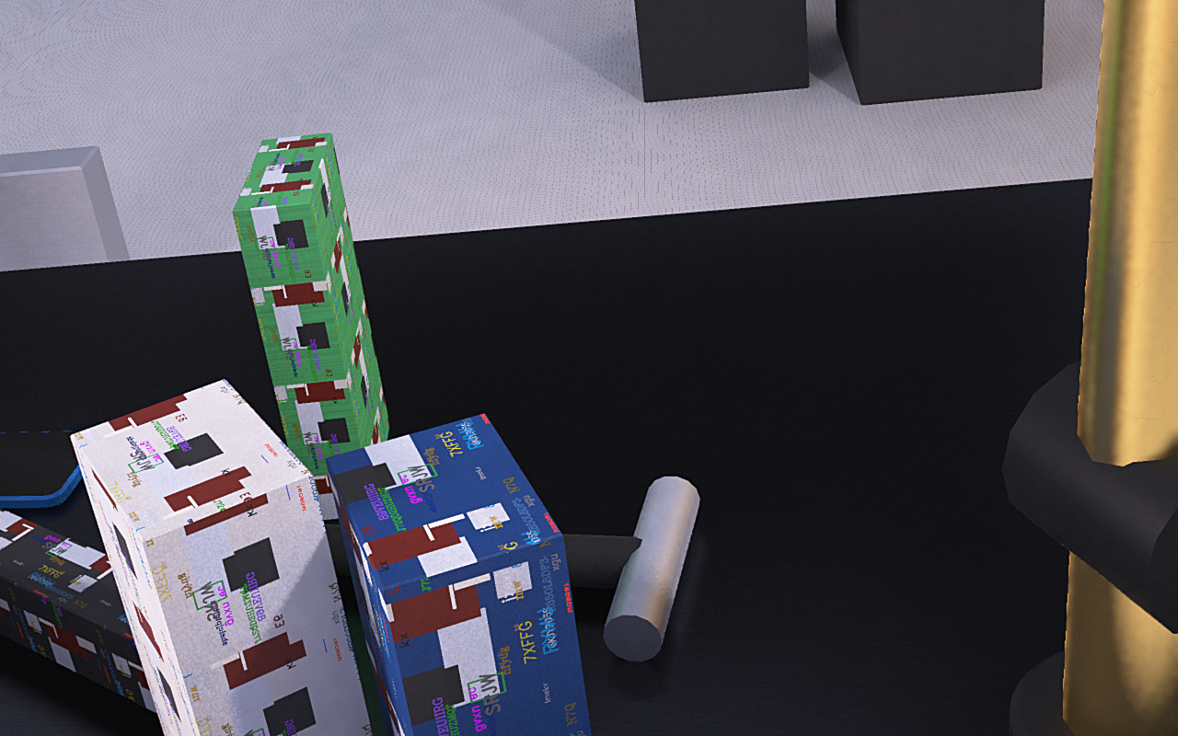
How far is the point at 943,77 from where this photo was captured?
2953mm

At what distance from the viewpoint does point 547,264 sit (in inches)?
43.24

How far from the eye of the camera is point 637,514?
0.832m

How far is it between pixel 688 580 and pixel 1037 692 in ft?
0.636

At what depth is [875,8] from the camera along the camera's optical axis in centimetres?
289.2

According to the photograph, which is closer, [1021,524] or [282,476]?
[282,476]

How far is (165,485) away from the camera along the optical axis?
23.05 inches

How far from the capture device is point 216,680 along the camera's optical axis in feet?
1.951

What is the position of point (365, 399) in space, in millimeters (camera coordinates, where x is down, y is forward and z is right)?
(17, 865, -119)

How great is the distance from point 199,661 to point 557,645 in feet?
0.427

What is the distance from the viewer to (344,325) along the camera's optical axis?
0.826 metres

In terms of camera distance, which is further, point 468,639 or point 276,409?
point 276,409

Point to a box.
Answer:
[310,304]

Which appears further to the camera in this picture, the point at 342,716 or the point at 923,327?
the point at 923,327

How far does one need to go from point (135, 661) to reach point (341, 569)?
0.116 metres

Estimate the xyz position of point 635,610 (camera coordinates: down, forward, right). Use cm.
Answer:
(10.8, 72.2, 2.1)

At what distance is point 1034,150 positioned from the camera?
8.952 feet

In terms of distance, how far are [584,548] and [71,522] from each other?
30.3 cm
